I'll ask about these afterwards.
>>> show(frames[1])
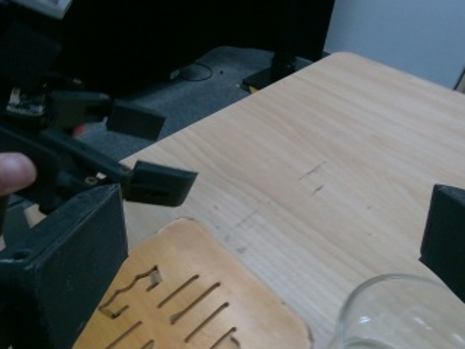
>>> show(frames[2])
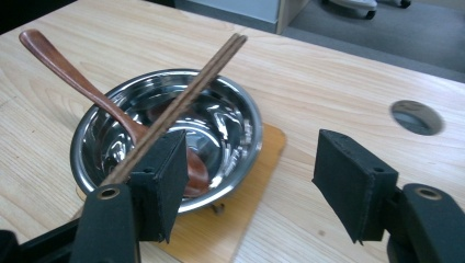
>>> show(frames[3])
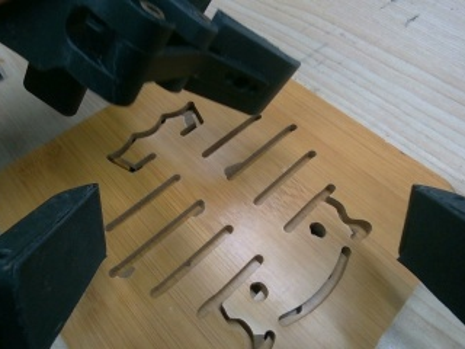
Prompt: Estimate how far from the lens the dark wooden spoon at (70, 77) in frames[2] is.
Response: about 184 millimeters

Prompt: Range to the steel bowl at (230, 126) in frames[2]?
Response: about 198 millimeters

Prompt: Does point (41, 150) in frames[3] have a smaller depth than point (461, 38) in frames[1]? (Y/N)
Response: Y

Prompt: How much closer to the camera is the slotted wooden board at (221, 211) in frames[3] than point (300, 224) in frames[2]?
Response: 57 millimeters

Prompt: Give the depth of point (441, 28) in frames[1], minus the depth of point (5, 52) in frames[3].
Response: 1077 millimeters

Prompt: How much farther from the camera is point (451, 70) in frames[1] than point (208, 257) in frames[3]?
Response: 1199 millimeters

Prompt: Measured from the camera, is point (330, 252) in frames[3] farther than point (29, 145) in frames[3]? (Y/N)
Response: N

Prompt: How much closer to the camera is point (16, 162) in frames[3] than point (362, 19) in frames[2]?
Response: 1435 millimeters

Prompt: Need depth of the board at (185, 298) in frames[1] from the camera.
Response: about 218 millimeters

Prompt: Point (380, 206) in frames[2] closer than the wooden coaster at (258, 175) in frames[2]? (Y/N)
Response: Y

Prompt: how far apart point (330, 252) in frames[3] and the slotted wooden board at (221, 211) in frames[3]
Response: about 43 millimeters

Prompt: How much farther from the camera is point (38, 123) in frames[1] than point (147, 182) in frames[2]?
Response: 90 millimeters

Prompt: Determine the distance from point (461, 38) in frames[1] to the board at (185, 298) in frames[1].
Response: about 1526 millimeters

